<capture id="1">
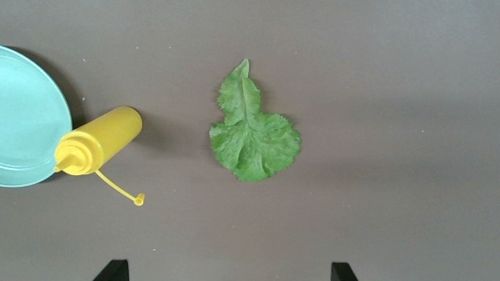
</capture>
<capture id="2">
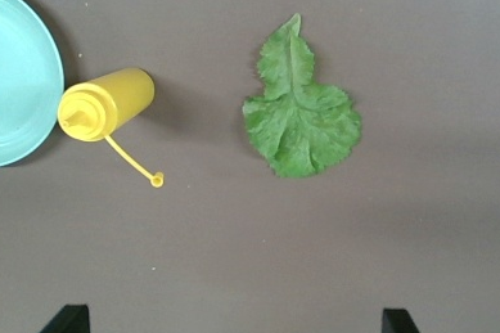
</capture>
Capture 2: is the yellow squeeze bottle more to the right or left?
left
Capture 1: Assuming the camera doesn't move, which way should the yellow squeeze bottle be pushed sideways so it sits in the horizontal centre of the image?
right
